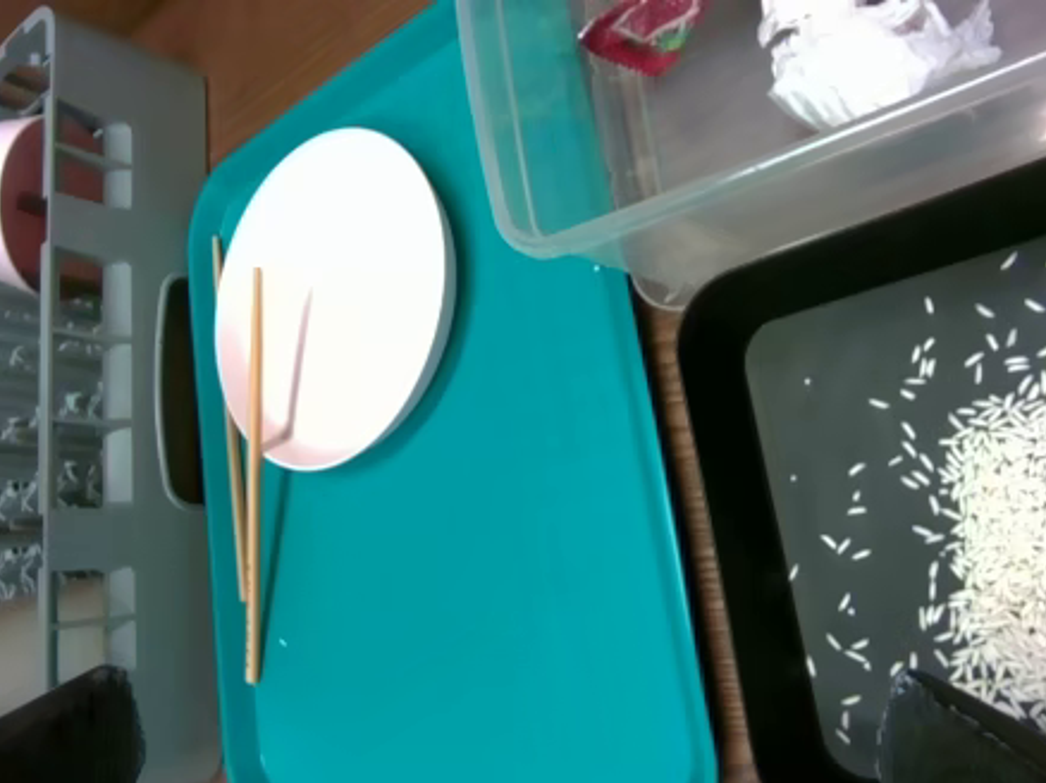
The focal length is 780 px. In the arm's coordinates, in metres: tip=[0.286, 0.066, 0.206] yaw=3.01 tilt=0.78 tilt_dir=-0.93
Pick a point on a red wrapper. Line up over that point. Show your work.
Red wrapper: at (626, 39)
Where the gripper would land: (857, 580)
Error right in the image ≈ -0.071 m
Error up in the image ≈ 0.206 m
Image right, in the arm's axes = (cos(yaw), sin(yaw)) = (cos(3.01), sin(3.01)) = (-0.991, 0.131)
Image up, in the arm's axes = (-sin(yaw), cos(yaw)) = (-0.131, -0.991)
Move = error right × image right + error up × image up = -0.071 × (-0.991, 0.131) + 0.206 × (-0.131, -0.991) = (0.043, -0.213) m
Target = tip + move = (0.286, 0.066) + (0.043, -0.213) = (0.329, -0.147) m
Length of the move = √(0.043² + (-0.213)²) = 0.217 m
Lined up already (within 0.02 m)? 0.217 ≥ 0.02, so no
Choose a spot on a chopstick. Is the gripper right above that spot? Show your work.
Chopstick: at (256, 325)
Where the gripper would land: (857, 580)
Error right in the image ≈ -0.319 m
Error up in the image ≈ 0.127 m
Image right, in the arm's axes = (cos(yaw), sin(yaw)) = (cos(3.01), sin(3.01)) = (-0.991, 0.131)
Image up, in the arm's axes = (-sin(yaw), cos(yaw)) = (-0.131, -0.991)
Move = error right × image right + error up × image up = -0.319 × (-0.991, 0.131) + 0.127 × (-0.131, -0.991) = (0.299, -0.168) m
Target = tip + move = (0.286, 0.066) + (0.299, -0.168) = (0.585, -0.102) m
Length of the move = √(0.299² + (-0.168)²) = 0.343 m
Lined up (within 0.02 m)? 0.343 ≥ 0.02, so no
